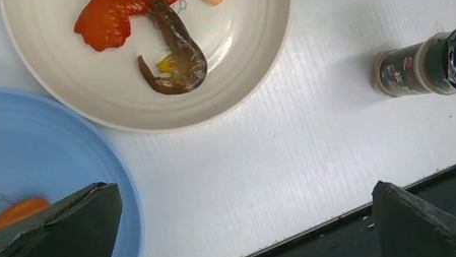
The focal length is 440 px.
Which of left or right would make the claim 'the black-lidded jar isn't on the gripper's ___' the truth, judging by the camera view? left
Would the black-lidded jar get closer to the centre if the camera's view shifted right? yes
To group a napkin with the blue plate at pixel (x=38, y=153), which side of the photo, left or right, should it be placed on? left
